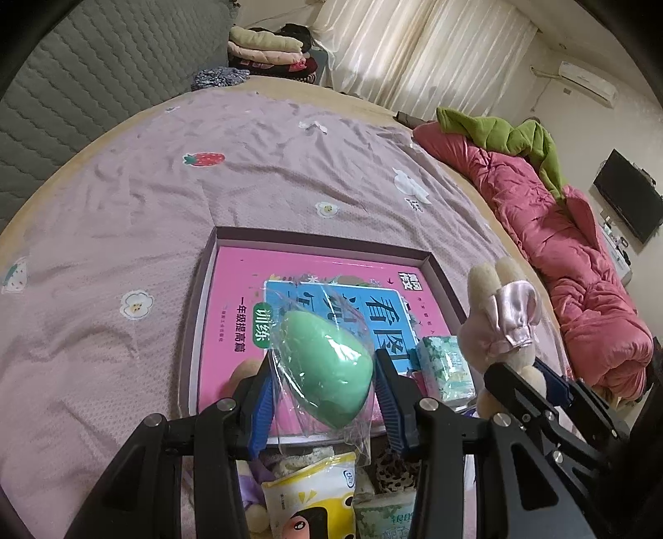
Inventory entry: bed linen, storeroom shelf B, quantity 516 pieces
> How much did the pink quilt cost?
Can't tell from the photo.
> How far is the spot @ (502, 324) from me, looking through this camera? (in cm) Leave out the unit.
11.6
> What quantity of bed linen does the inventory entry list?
516 pieces
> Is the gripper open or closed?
The gripper is open, with its two black fingers spread apart.
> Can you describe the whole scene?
A black gripper reaches over a bed covered with a pale purple patterned sheet, where a shallow box, a wrapped green item, a plush toy and some small packets are gathered. A pink quilt and a green cloth lie along the right side of the bed, and folded fabrics are stacked near the far end. Sheer curtains, a wall-mounted air conditioner and a dark screen are in the background.
